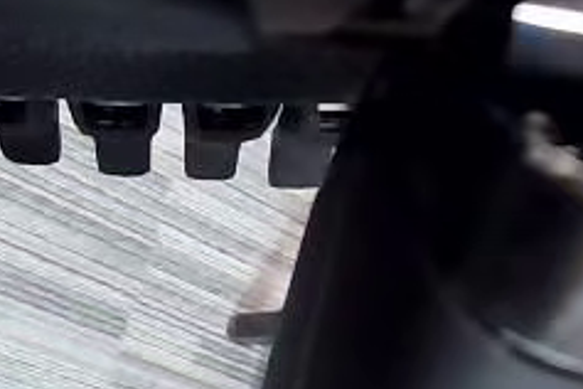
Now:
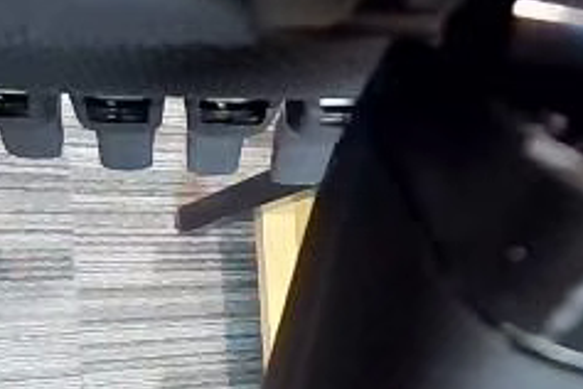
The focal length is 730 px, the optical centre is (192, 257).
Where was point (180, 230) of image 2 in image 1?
[230, 335]
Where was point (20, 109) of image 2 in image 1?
on the gripper
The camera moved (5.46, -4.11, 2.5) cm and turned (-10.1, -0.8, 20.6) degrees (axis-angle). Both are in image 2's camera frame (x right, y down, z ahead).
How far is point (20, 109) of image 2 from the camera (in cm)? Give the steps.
Match in image 1: it moves with the camera, so can't triangulate
Estimated depth ≈ 10.0 cm
